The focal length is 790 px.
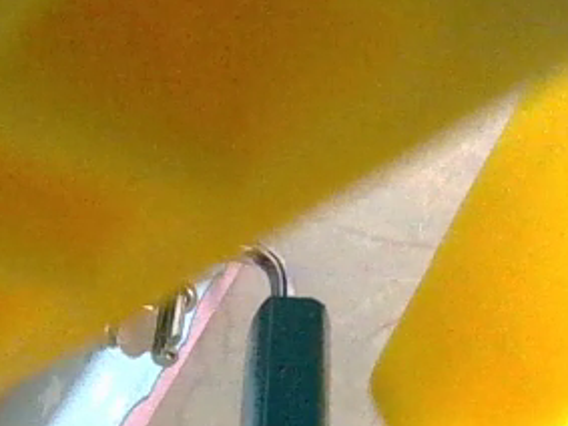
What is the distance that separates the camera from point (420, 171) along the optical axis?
204 mm

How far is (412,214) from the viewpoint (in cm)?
19.5

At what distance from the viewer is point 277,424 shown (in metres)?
0.098

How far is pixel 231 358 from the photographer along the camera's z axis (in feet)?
0.541

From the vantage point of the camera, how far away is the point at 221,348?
0.167 meters

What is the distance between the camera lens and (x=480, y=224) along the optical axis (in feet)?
0.336

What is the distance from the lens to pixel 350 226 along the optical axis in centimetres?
19.1

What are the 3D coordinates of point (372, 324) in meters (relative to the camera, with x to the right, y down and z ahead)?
(0.019, 0.025, 0.173)

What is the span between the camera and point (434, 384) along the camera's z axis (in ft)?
0.340

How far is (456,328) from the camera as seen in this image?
10.2cm
